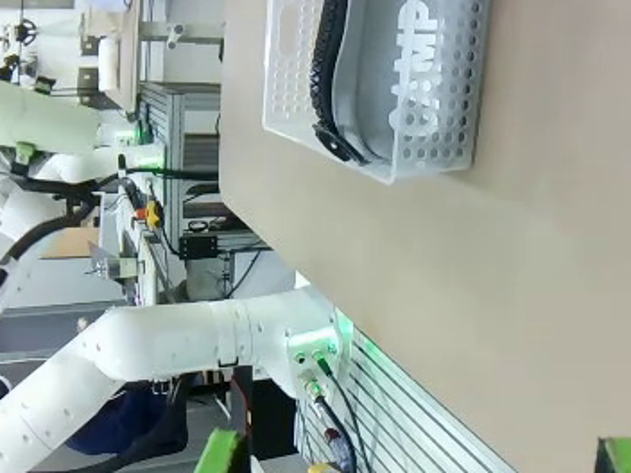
point x=488, y=235 distance to camera (centimetres) ... 47
point x=610, y=74 depth (from camera) (centimetres) ... 34
deeper object, point x=321, y=97 vs point x=334, y=389 ... point x=334, y=389
distance camera to point x=321, y=443 (centimetres) ... 110
